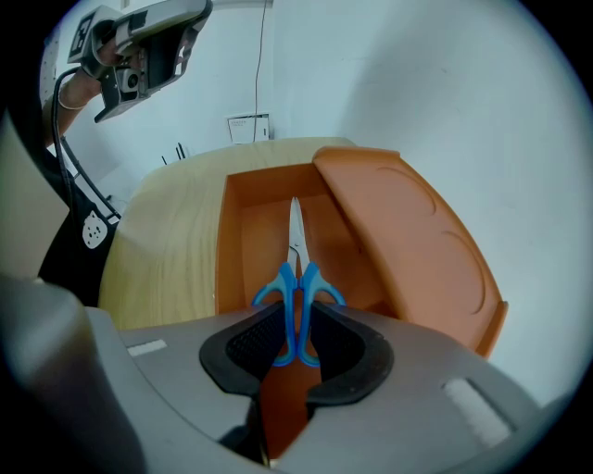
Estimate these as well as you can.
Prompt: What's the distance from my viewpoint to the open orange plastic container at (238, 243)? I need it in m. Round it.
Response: 0.15 metres

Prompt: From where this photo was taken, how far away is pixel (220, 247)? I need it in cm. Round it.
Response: 10 centimetres

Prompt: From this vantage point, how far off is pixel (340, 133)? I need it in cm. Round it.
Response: 40 centimetres

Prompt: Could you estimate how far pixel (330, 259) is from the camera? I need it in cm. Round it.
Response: 16 centimetres

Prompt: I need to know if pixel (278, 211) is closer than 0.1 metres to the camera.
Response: No

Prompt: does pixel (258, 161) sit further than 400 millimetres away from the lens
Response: No

